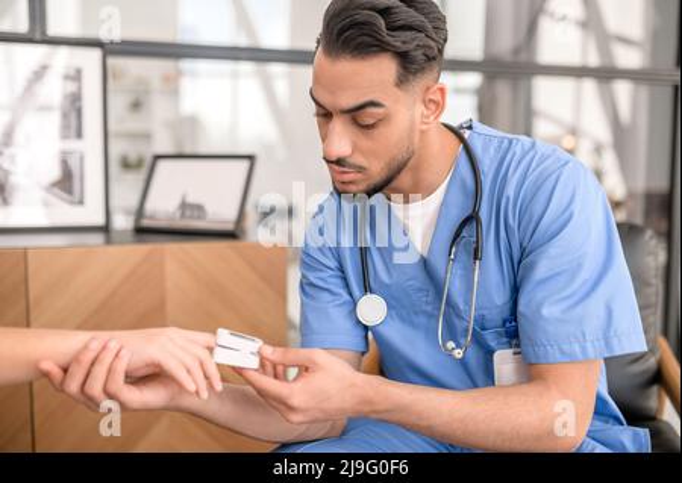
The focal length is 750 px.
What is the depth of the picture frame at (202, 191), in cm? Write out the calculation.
Opposite edges: (140, 197), (247, 197)
Real span: about 16.8 cm
Span in pixels = 247 - 140 = 107 px
Depth = focal length * real span / span in pixels = 750 * 16.8 / 107 = 117.8 cm
